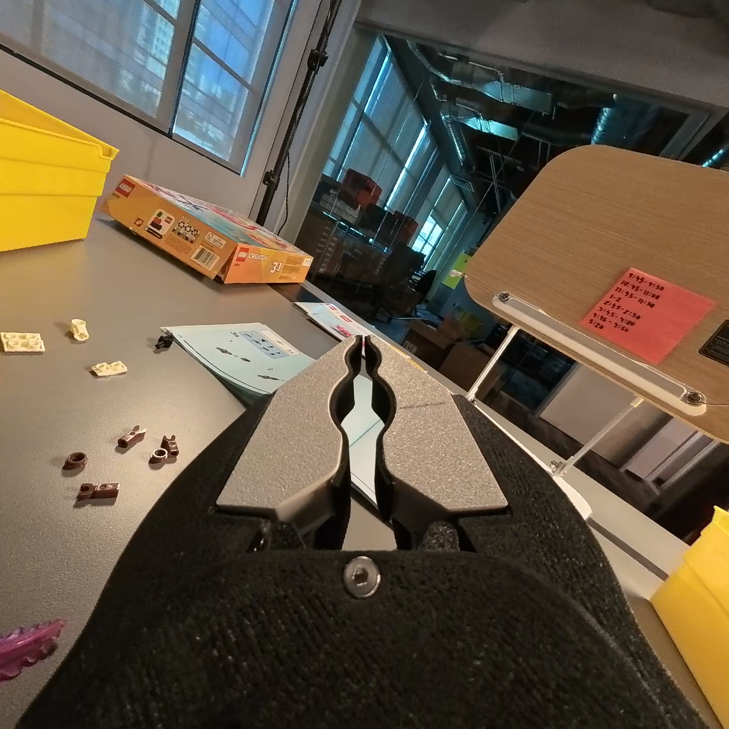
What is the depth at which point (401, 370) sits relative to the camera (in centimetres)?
10.8

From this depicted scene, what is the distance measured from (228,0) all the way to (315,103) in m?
0.864

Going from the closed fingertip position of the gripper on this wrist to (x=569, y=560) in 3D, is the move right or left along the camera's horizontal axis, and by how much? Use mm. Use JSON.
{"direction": "right", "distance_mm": 38}

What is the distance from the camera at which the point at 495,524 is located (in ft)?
0.201

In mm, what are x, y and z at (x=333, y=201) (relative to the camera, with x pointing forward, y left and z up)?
(3578, 358, 1903)

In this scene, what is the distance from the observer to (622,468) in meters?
3.252

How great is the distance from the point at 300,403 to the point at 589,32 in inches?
130.67

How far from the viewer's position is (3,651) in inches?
3.46

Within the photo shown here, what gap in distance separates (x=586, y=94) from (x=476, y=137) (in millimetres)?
2225

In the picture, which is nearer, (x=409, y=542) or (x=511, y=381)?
(x=409, y=542)

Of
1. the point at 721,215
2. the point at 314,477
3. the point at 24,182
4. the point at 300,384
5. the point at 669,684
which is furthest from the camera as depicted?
the point at 721,215

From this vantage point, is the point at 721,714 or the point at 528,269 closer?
the point at 721,714

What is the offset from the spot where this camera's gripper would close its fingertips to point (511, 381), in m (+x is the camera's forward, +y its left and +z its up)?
(4.210, -2.099, -0.255)

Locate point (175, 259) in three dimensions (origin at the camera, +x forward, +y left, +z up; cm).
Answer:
(42.5, 26.2, 14.6)

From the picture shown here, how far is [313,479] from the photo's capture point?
7.0cm

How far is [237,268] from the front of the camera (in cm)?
43.2

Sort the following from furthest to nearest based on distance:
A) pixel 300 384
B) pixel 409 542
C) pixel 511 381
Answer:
pixel 511 381
pixel 409 542
pixel 300 384

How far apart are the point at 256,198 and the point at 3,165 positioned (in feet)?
12.084

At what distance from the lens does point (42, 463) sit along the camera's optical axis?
5.43 inches

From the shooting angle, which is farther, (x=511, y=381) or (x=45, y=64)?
(x=511, y=381)

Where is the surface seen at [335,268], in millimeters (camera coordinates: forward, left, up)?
(4201, 404, 1317)

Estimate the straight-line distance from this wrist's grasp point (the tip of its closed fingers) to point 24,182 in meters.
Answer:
0.305

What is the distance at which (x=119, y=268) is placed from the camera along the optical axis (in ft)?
1.074

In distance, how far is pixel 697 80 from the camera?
1.829m

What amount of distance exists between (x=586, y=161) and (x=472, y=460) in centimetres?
47.2

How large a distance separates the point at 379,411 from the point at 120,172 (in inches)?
129.61

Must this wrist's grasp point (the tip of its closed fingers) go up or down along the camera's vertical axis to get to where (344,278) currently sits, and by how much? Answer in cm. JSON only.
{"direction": "up", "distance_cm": 124.2}
